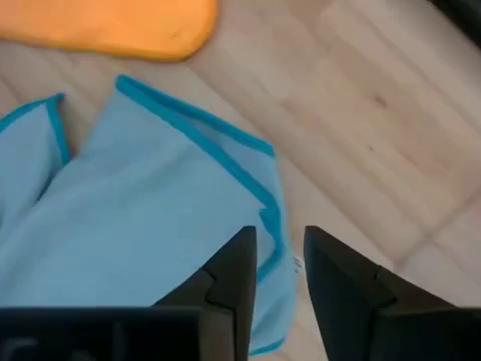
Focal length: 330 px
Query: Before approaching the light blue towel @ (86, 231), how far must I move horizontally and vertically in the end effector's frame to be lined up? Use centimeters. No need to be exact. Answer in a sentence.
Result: The alignment correction needed for the light blue towel @ (86, 231) in the tool frame is 11 cm to the left and 4 cm down.
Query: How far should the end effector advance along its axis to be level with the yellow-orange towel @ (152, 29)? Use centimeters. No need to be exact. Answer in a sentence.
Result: Along the tool axis, the yellow-orange towel @ (152, 29) sits beyond the tool tip by 13 cm.
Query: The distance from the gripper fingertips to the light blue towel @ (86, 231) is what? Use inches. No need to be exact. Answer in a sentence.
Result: The gap between the jaw tips and the light blue towel @ (86, 231) is about 6 in.
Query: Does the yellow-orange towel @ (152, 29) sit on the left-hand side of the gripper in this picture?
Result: Yep.
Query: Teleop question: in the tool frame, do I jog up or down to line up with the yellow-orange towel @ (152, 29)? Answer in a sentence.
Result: In the gripper's own frame, pointing straight at the yellow-orange towel @ (152, 29) requires the gripper to move up.
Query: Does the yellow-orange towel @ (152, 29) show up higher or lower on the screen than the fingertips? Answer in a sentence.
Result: In the photo, the yellow-orange towel @ (152, 29) appears higher than the fingertips.
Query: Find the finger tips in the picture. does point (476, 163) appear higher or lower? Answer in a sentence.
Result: In the picture, point (476, 163) appears higher than the finger tips.
